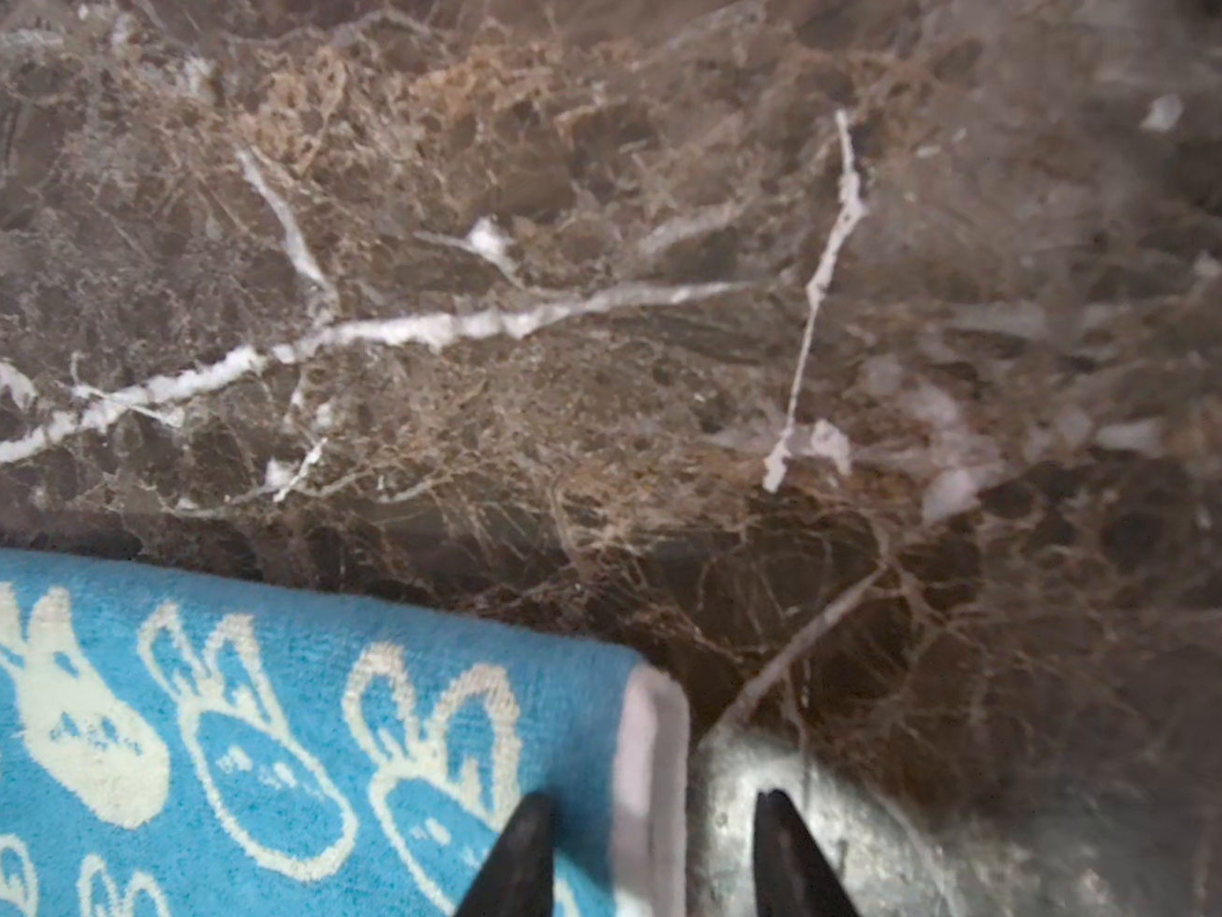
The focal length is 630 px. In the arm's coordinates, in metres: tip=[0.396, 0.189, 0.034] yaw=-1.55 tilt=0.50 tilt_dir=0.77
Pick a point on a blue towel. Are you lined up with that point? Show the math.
Blue towel: at (206, 779)
Where the gripper would land: (644, 825)
Error right in the image ≈ -0.118 m
Error up in the image ≈ -0.025 m (measured in the arm's xy plane; from this camera angle, the point appears above the landing spot)
Image right, in the arm's axes = (cos(yaw), sin(yaw)) = (cos(-1.55), sin(-1.55)) = (0.021, -1.000)
Image up, in the arm's axes = (-sin(yaw), cos(yaw)) = (1.000, 0.021)
Move = error right × image right + error up × image up = -0.118 × (0.021, -1.000) + (-0.025) × (1.000, 0.021) = (-0.027, 0.117) m
New position = tip + move = (0.396, 0.189) + (-0.027, 0.117) = (0.369, 0.306) m
Length of the move = √((-0.027)² + 0.117²) = 0.120 m
Lined up (within 0.02 m)? 0.120 ≥ 0.02, so no
